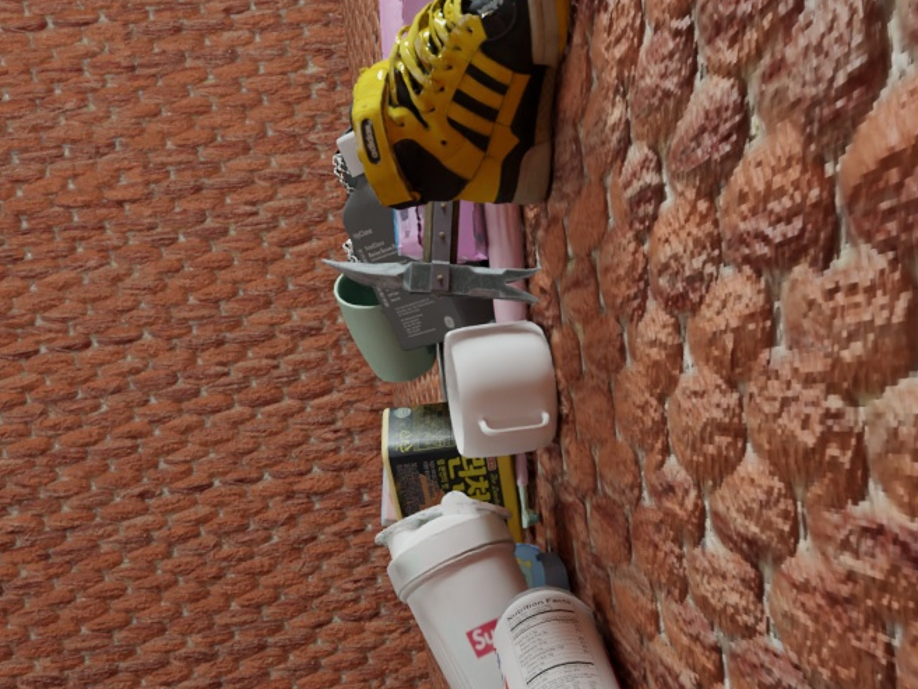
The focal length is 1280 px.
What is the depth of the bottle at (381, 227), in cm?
100.0
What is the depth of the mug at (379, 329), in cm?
122.0
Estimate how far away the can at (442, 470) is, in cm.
107.0
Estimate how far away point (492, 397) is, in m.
0.868
